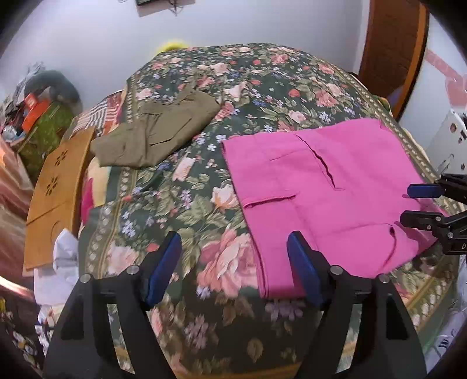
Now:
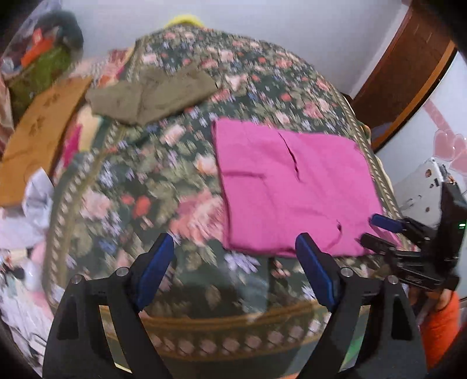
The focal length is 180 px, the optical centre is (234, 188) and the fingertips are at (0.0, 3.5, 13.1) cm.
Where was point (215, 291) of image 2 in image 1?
[257, 343]
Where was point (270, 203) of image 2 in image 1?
[307, 229]
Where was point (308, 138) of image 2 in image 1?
[331, 130]
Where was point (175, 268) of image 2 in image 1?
[209, 323]
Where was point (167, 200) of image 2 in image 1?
[188, 248]
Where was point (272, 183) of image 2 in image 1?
[304, 201]
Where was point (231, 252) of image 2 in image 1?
[273, 301]
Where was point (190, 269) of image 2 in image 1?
[225, 324]
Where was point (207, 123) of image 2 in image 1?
[216, 146]
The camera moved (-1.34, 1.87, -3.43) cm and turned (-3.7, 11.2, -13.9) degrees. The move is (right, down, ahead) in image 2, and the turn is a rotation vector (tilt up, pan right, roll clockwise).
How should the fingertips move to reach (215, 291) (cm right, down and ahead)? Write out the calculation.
In image 1: (257, 343)
Lens distortion: too large to triangulate
Estimated depth ≈ 13.1 cm
Right of the camera ≈ -1.6 cm
Down from the camera ≈ 8.6 cm
Offset = (right, down, depth) − fingertips = (-1.6, 8.6, 13.1) − (0.0, 3.5, 13.1) = (-1.6, 5.1, 0.0) cm
Between the fingers? no
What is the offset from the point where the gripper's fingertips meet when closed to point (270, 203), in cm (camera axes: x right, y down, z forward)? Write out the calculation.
In image 1: (307, 229)
Lens distortion: too large to triangulate
Estimated depth ≈ 17.9 cm
Right of the camera = (x − centre x) × depth ÷ focal length = (270 − 234) × 17.9 ÷ 180 = 3.6 cm
Down from the camera = (y − centre y) × depth ÷ focal length = (203 − 188) × 17.9 ÷ 180 = 1.5 cm
Offset = (right, down, depth) − fingertips = (3.6, 1.5, 17.9) − (0.0, 3.5, 13.1) = (3.6, -2.0, 4.8) cm
Between the fingers? no
